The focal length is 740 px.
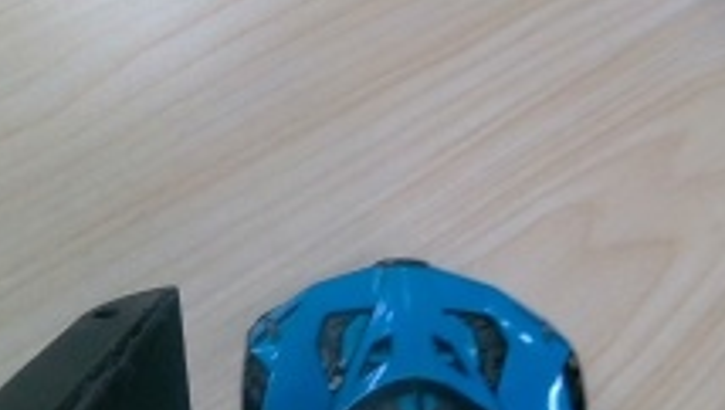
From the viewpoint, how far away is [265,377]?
0.439ft

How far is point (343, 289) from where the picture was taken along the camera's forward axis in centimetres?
14.6

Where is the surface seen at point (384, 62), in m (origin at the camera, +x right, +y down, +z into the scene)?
(0.006, -0.040, 0.212)

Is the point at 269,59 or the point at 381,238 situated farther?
the point at 269,59

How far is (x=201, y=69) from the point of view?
205 millimetres

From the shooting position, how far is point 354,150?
0.195 metres

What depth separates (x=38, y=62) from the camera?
20.1 cm

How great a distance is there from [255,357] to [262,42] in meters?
0.105

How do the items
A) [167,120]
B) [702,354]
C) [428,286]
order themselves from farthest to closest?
[167,120]
[702,354]
[428,286]

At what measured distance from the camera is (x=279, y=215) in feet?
0.599

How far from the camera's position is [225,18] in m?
0.216

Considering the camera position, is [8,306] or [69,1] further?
[69,1]

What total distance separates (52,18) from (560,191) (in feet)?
0.477

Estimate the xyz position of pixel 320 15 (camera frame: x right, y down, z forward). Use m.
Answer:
(-0.012, -0.054, 0.219)

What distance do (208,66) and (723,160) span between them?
0.145 metres

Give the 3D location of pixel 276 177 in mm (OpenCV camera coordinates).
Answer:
(-22, -6, 189)

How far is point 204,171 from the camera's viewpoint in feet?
0.615

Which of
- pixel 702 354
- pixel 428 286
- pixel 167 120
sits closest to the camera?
pixel 428 286

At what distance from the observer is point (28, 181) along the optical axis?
0.597 ft

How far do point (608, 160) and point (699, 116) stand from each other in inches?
1.40

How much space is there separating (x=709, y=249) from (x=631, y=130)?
4.0 cm

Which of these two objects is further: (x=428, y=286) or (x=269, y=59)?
(x=269, y=59)
